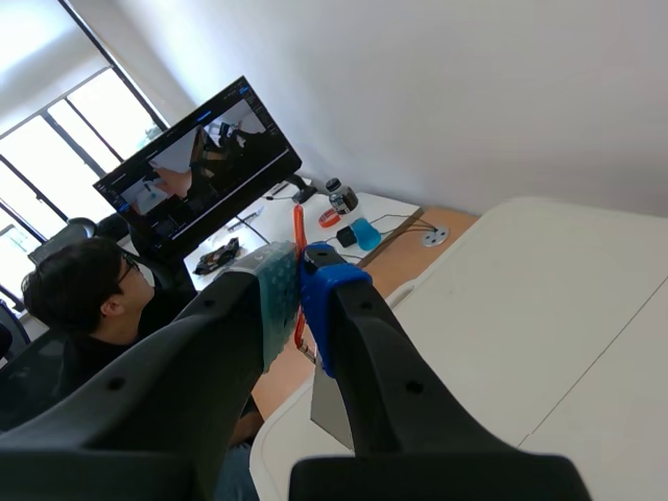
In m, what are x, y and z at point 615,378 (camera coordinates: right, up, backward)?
(0.250, -0.118, -0.366)

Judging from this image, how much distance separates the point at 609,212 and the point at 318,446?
462mm

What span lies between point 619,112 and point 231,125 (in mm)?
1169

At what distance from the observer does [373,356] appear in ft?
0.24

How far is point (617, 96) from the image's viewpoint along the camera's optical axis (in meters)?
0.56

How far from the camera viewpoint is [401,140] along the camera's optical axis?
1081 millimetres

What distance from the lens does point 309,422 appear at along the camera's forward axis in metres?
0.51

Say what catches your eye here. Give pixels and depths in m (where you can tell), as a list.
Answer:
- monitor (199,167): 1.415 m
- handle (299,244)
- person (82,303): 0.923 m

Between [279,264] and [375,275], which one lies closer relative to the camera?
[279,264]

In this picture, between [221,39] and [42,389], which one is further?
[221,39]

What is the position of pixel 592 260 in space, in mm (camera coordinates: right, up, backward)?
(295, -14, -473)

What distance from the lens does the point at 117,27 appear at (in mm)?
2708

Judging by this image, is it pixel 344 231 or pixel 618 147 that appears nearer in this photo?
pixel 618 147

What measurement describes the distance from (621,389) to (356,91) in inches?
36.85

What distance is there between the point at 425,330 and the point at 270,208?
147.1 cm

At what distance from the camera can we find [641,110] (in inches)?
21.45

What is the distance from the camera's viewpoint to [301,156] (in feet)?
5.92

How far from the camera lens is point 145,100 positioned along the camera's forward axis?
10.402 feet
